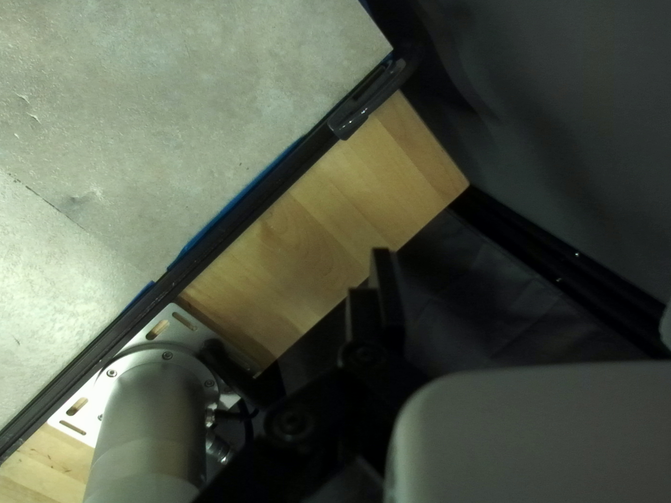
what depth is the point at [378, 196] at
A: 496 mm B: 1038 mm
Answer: A
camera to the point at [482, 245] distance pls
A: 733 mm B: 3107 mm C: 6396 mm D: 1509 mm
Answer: A
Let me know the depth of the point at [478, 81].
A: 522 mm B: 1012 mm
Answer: A
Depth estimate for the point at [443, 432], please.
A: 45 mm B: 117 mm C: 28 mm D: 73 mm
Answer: D
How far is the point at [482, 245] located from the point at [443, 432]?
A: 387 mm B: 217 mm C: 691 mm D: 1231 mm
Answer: C
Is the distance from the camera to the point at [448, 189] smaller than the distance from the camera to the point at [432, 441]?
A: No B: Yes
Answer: A
